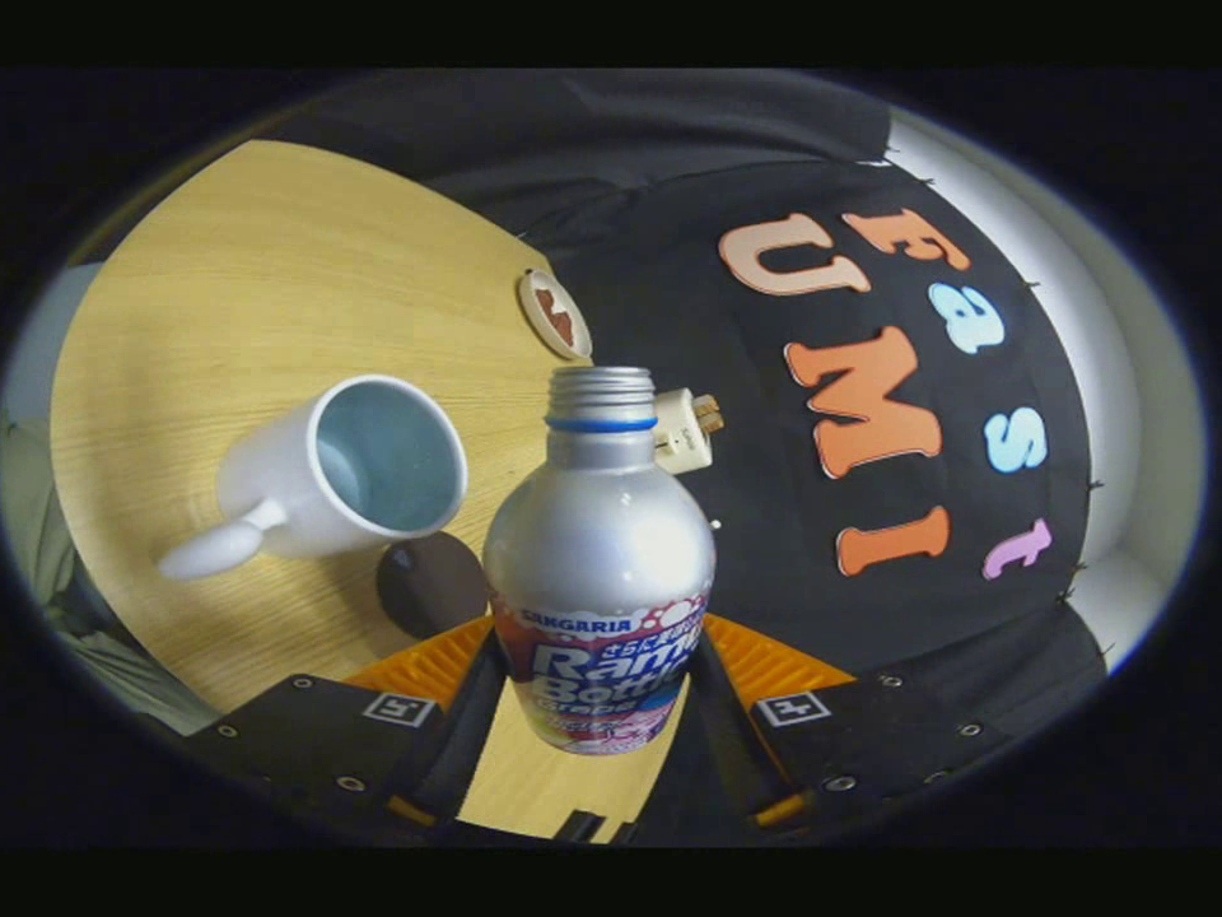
Query: To guard the dark disc against a sideways collision with the white plug, on which side of the dark disc should a bumper go, right or left?
a. right
b. left
Result: a
Query: If depth is the z coordinate along the optical axis, pointing away from the lens, is the depth of the white plug higher than that of the dark disc?
a. yes
b. no
Result: a
Query: Scanning the photo from top to bottom, which of the dark disc or the white plug would you reach last?
a. the white plug
b. the dark disc
Result: b
Query: In a y-up frame laid over the photo, is the y component of the offset vector from the white plug toward the dark disc positive or negative?
a. negative
b. positive
Result: a
Query: Making a collage where they overlap and the real depth order is kept, which of the dark disc or the bottle near [598, 561] goes in front?
a. the dark disc
b. the bottle
Result: b
Query: If the white plug were turned to face toward the dark disc, which way would it face in the image, right or left?
a. left
b. right
Result: a
